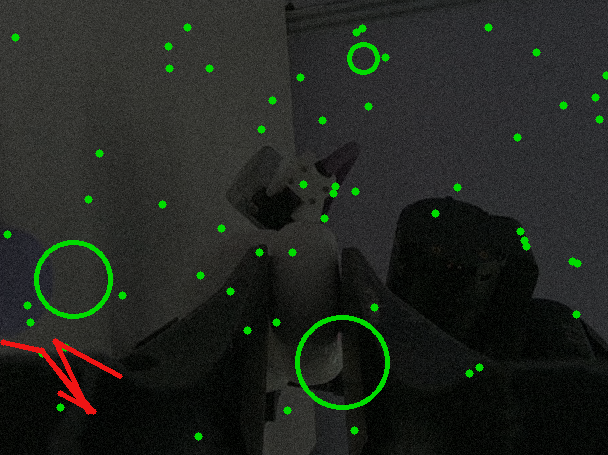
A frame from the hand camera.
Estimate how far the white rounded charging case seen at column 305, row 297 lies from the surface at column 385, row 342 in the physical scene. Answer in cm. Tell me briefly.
I get 5.9 centimeters.

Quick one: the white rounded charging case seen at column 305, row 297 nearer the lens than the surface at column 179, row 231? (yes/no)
yes

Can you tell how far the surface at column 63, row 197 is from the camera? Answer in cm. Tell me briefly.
Maybe 29.9 centimeters.

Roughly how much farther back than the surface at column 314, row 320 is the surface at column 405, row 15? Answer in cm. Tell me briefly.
Around 70.5 centimeters deeper.

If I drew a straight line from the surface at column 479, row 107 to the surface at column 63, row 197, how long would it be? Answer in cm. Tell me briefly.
Around 67.6 centimeters, point to point.

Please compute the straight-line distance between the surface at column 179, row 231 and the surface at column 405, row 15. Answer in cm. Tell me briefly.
roughly 60.8 centimeters

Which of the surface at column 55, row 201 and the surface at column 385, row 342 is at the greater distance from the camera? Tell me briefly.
The surface at column 55, row 201 lies farther out.

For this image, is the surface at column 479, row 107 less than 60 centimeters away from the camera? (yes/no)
no

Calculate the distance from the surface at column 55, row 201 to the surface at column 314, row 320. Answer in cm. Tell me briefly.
My estimate is 21.1 centimeters.

